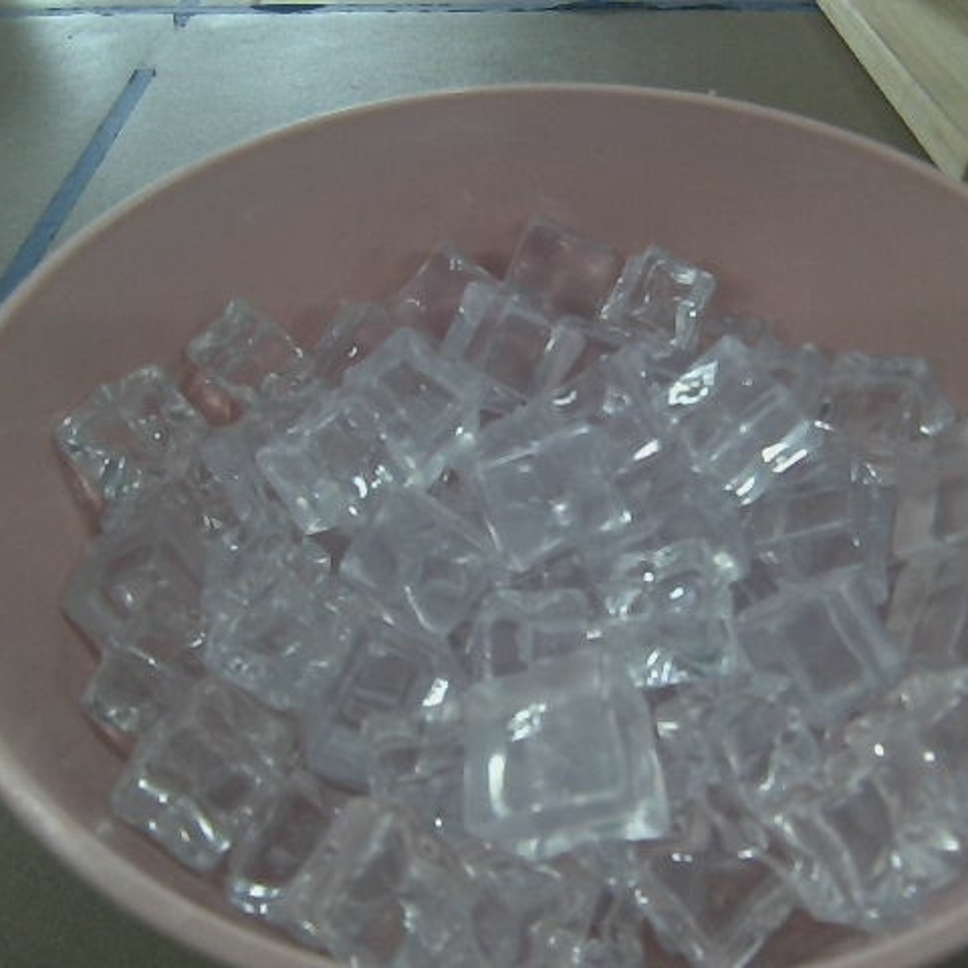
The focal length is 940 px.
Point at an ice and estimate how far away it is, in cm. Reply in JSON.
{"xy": [563, 771], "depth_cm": 14.1}
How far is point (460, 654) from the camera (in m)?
0.168
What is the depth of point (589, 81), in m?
0.441
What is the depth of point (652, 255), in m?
0.234
